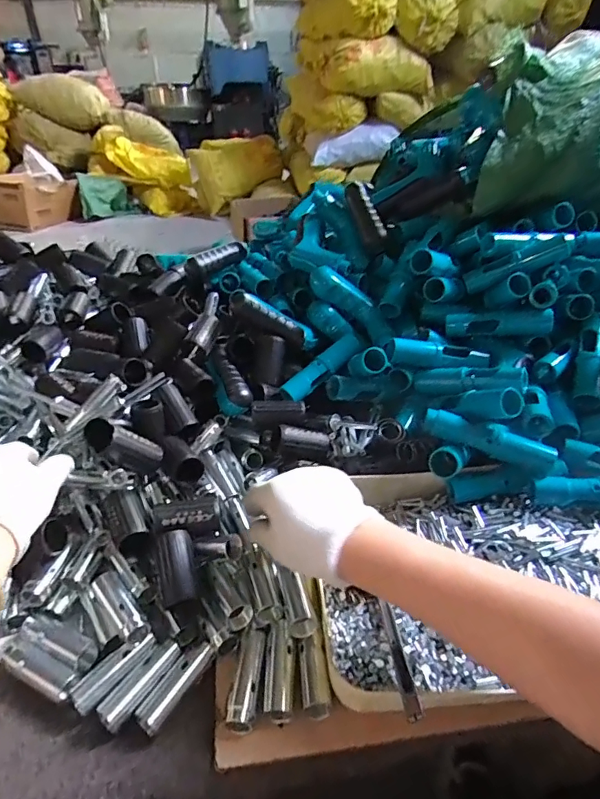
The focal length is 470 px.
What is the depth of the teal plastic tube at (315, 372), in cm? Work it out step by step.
Endpoints: (284, 399), (357, 337)
Actual size ≈ 11.9 cm
Size in pixels = √((357 - 284)² + (399 - 337)²) = 96 px
Distance = focal length × actual size / size in pixels = 470 × 11.9 / 96 = 58.3 cm
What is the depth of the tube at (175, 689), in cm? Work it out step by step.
Endpoints: (208, 643), (141, 728)
Actual size ≈ 8.6 cm
Size in pixels = √((208 - 141)² + (728 - 643)²) = 108 px
Distance = focal length × actual size / size in pixels = 470 × 8.6 / 108 = 37.4 cm
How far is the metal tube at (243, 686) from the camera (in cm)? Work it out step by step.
Endpoints: (252, 625), (237, 732)
Actual size ≈ 8.7 cm
Size in pixels = √((252 - 237)² + (732 - 625)²) = 108 px
Distance = focal length × actual size / size in pixels = 470 × 8.7 / 108 = 37.9 cm
